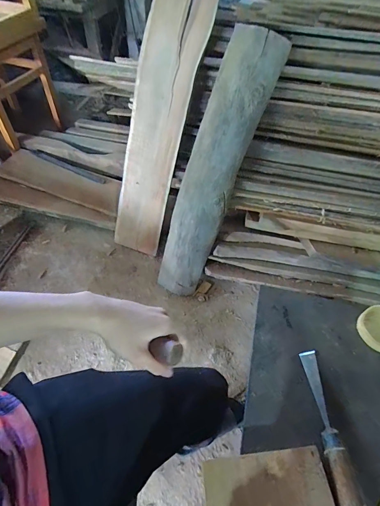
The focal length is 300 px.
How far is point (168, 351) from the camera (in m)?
0.37
